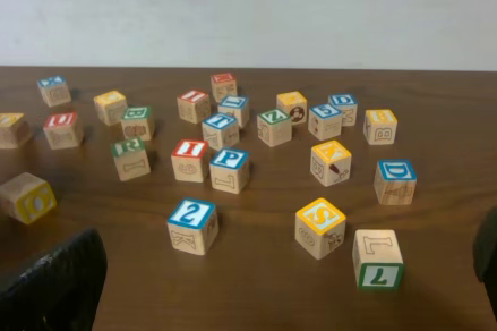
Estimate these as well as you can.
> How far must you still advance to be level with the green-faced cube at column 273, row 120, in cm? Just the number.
30.7
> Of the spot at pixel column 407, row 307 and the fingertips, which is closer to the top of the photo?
the fingertips
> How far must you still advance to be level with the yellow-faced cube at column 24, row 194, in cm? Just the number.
18.3
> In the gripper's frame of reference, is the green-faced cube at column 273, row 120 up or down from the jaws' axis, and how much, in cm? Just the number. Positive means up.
-9.6
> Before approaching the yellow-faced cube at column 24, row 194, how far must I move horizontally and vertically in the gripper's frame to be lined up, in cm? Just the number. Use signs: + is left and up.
22.4, -11.1
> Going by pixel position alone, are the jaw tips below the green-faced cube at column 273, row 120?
yes
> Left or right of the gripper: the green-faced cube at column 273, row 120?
left
